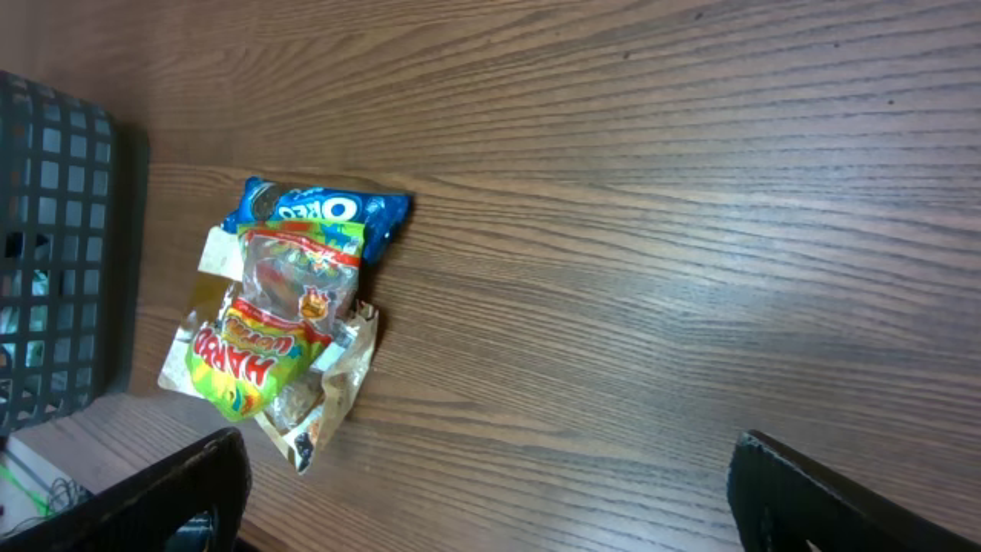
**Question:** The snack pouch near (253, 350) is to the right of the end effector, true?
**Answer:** Nope

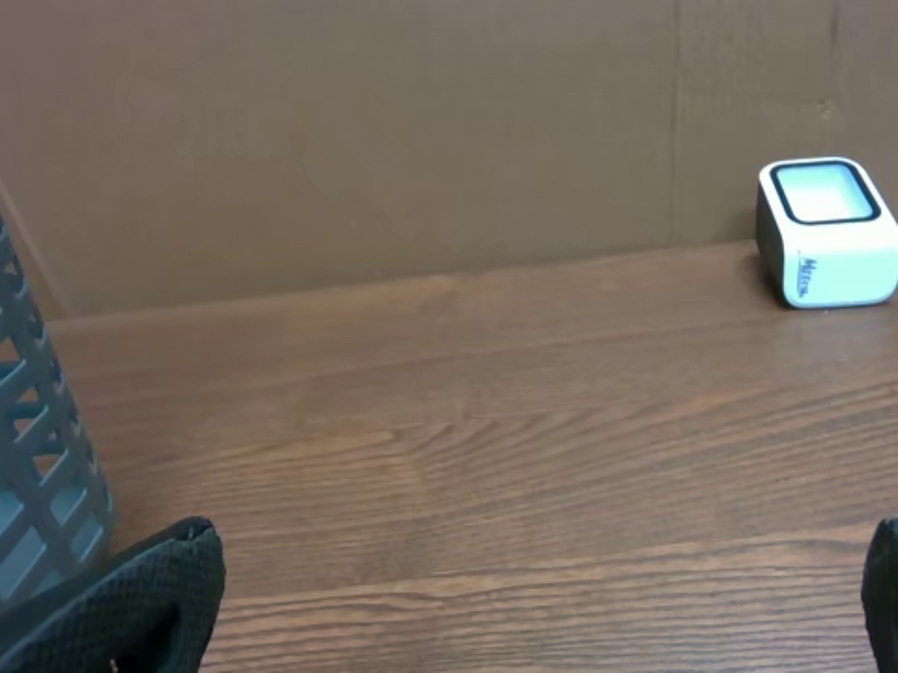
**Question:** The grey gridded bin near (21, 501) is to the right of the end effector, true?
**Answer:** Nope

